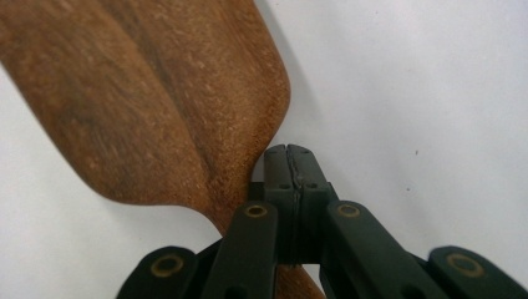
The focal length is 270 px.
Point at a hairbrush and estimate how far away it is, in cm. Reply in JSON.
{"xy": [143, 99], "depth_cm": 9.9}
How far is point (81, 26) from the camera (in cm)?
9.6
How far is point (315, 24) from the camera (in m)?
0.121
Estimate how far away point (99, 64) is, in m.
0.097
